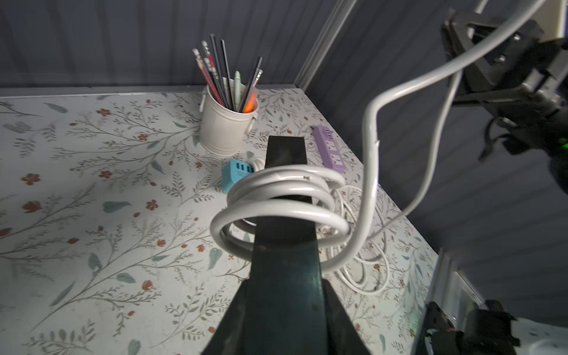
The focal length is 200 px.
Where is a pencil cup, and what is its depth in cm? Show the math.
Location: (225, 124)
Opposite edges: (202, 118), (249, 130)
Apparent span = √((249 - 202)² + (130 - 118)²) = 49 px
Actual span ≈ 8.9 cm
Distance = focal length · actual span / apparent span = 200 · 8.9 / 49 = 36.3 cm
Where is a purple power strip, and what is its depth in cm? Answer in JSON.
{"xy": [330, 154], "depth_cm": 56.5}
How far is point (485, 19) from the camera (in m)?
0.20
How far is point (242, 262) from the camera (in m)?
0.33
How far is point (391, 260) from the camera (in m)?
0.50
